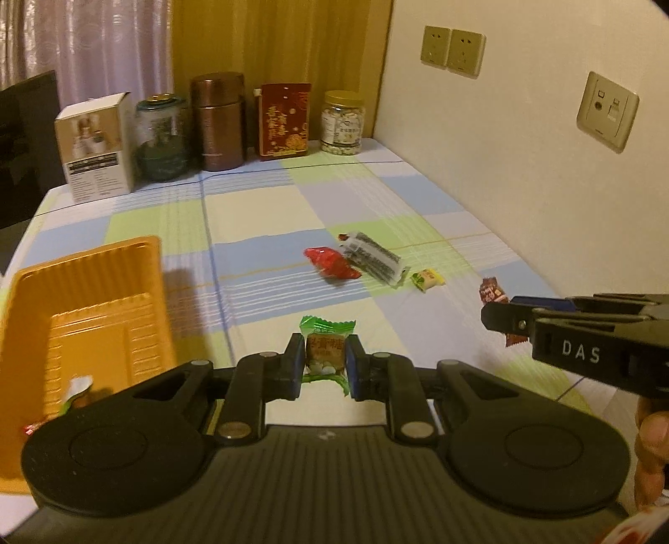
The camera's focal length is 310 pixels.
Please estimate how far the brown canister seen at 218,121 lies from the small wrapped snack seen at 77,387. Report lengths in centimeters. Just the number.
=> 50.7
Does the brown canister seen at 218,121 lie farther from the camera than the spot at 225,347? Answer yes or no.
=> Yes
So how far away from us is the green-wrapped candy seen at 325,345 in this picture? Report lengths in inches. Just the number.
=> 5.7
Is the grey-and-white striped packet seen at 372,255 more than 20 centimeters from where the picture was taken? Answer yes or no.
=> Yes
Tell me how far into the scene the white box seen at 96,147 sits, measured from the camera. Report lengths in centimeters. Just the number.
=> 41.8
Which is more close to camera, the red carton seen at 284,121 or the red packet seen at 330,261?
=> red packet
